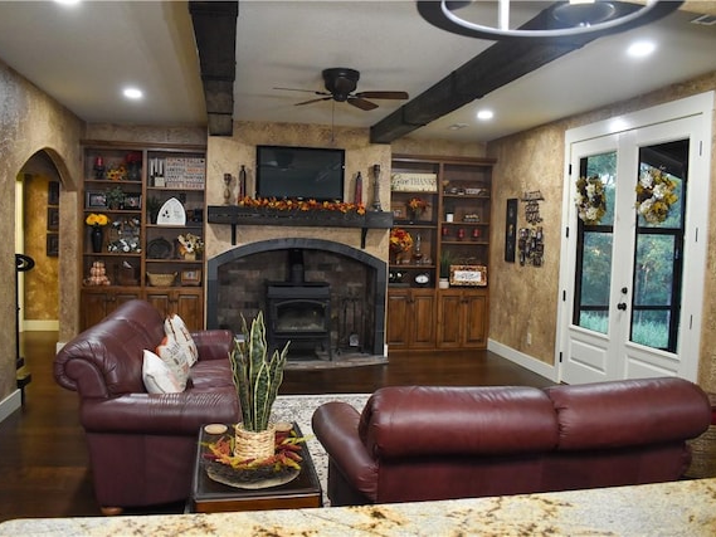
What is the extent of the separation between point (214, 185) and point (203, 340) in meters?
2.48

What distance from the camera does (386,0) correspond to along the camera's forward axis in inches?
121

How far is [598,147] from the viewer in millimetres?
5583

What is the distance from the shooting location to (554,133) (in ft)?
20.8

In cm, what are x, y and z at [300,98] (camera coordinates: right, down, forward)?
(-53, -155, 545)

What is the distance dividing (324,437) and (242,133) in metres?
4.88

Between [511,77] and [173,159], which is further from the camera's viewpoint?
[173,159]

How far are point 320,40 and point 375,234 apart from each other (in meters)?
3.56

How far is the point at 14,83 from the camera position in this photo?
4638 millimetres

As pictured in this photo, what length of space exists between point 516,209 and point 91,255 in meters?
5.14

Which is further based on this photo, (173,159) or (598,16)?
(173,159)

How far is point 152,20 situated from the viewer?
137 inches

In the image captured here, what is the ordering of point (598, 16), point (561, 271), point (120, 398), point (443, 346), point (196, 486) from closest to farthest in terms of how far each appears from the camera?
point (598, 16) → point (196, 486) → point (120, 398) → point (561, 271) → point (443, 346)

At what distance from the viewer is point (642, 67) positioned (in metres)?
4.22

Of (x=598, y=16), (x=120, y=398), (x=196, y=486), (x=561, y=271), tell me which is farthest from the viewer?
(x=561, y=271)

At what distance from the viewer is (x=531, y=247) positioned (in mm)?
6790

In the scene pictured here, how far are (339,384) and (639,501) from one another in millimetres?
4758

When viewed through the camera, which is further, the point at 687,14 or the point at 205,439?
the point at 687,14

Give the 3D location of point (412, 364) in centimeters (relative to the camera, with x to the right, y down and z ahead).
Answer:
(62, 110, 687)

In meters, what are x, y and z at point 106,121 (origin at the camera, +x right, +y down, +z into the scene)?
(-2.92, -1.71, 6.90)

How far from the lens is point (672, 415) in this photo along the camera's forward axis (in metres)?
2.25

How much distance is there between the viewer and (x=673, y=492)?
4.25 ft

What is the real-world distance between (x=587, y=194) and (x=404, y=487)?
4.31 metres
